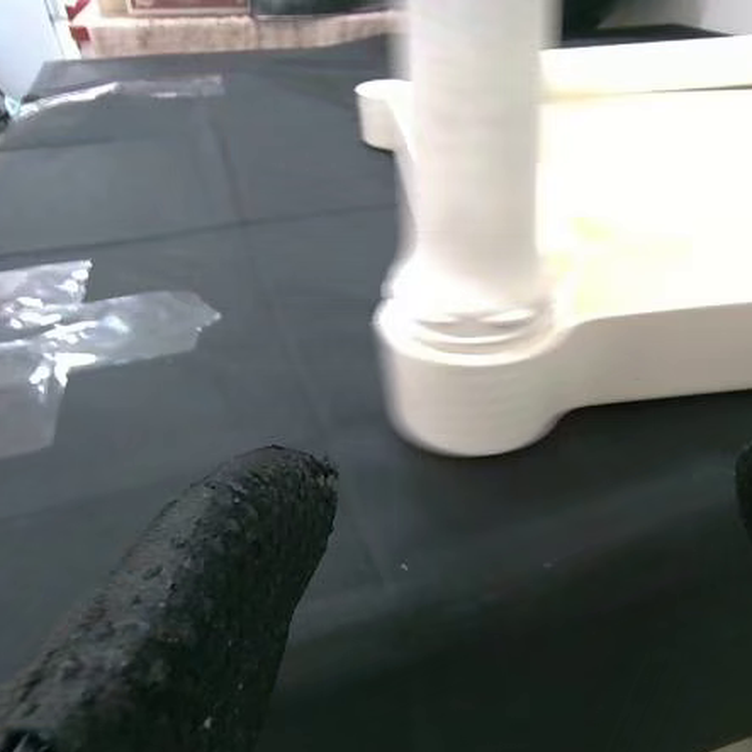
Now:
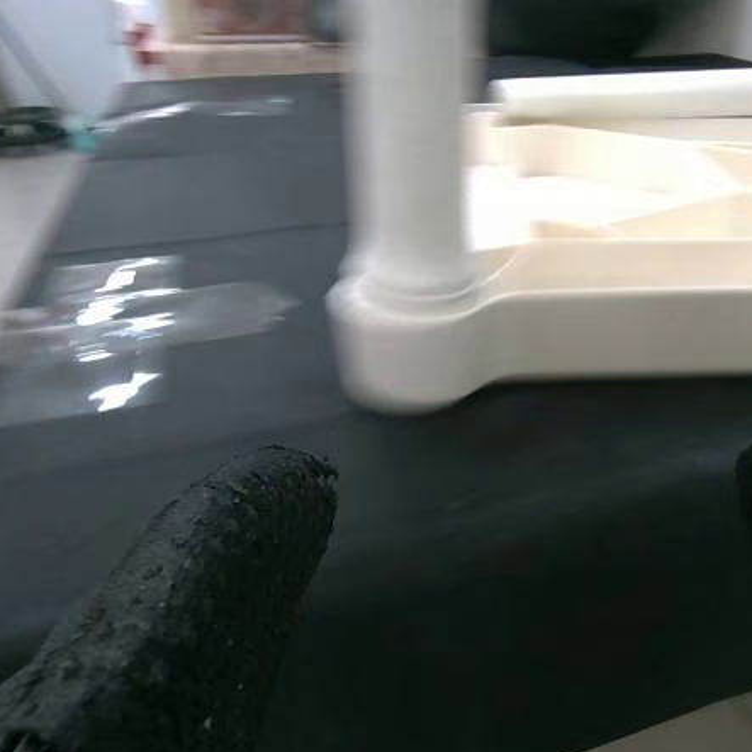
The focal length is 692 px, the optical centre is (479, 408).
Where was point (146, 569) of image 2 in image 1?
on the gripper
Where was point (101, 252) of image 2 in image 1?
[6, 257]
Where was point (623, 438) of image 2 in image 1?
[594, 468]
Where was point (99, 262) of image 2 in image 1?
[4, 269]
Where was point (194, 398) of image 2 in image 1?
[103, 435]
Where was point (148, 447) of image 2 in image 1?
[45, 500]
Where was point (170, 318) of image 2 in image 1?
[82, 336]
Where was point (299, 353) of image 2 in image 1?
[228, 376]
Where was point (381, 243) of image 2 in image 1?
moved
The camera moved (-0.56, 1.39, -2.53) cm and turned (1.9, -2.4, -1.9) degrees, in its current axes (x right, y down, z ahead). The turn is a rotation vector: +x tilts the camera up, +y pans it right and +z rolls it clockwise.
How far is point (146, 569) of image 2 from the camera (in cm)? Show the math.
In image 1: it moves with the camera, so can't triangulate
Depth ≈ 6.3 cm
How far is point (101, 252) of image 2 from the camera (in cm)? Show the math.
In image 1: (6, 257)
Lens distortion: small
With the camera's turn undone = (6, 257) rotated by (-1.9, 2.4, 1.9) degrees = (55, 270)
Shift in x = 55 - 101 = -46 px
Pixels from centre = 55 - 479 = -424 px
Depth = (focal length × move right - pixels from centre × move ahead) / shift = (692 × (-0.56) - (-424) × (-2.53)) / (-46) = (-387.52 - 1072.72) / (-46) = -1460.24 / (-46) = 31.7 cm
